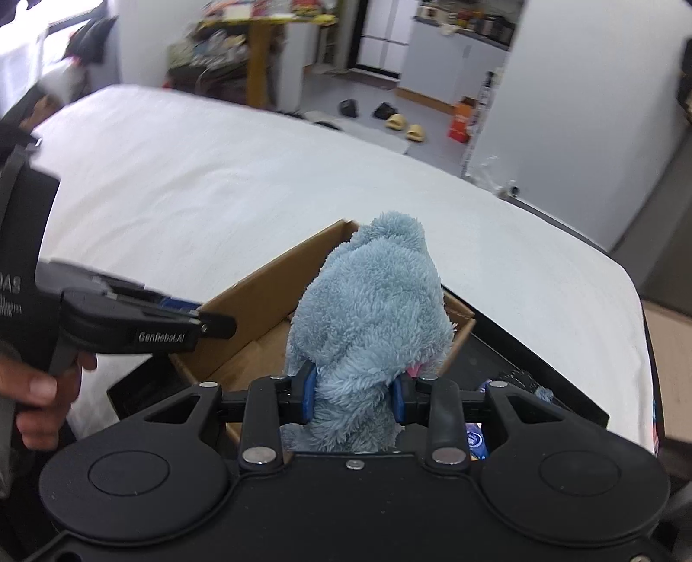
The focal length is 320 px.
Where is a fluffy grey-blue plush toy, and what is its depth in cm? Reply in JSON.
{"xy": [371, 319], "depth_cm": 11.5}
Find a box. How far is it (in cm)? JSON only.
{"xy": [263, 301], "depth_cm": 25.8}
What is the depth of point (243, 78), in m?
1.22
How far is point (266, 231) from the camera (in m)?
0.42
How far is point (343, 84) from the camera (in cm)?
237.2
